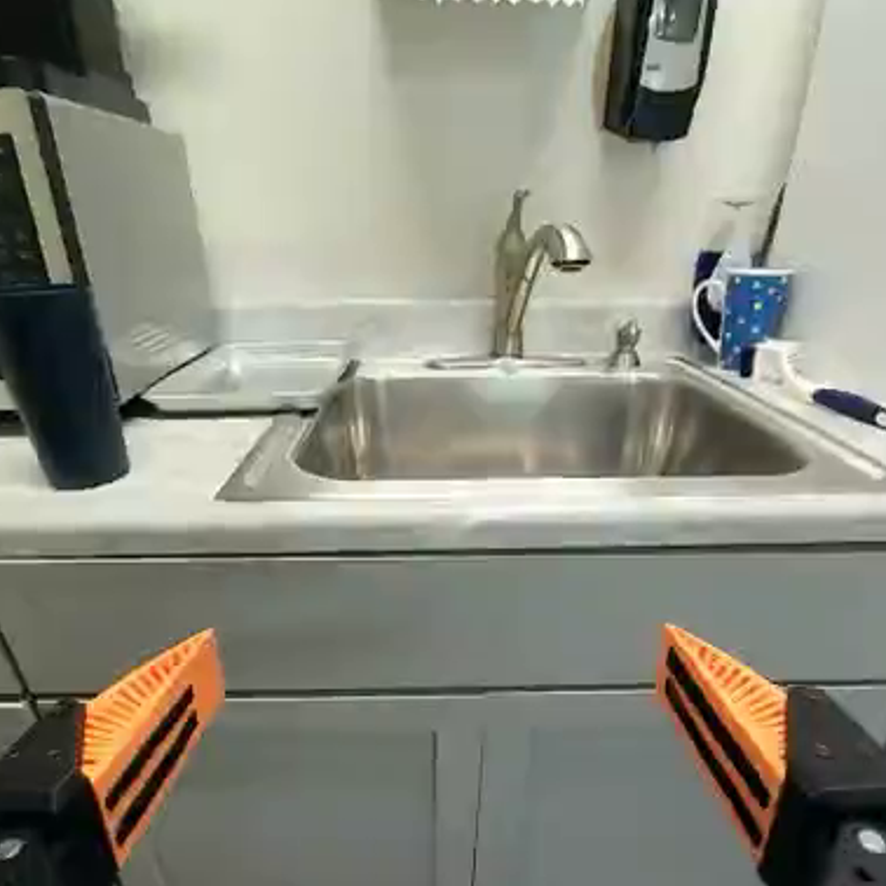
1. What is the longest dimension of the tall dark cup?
17.0 cm
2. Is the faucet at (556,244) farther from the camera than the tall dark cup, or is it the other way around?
The faucet
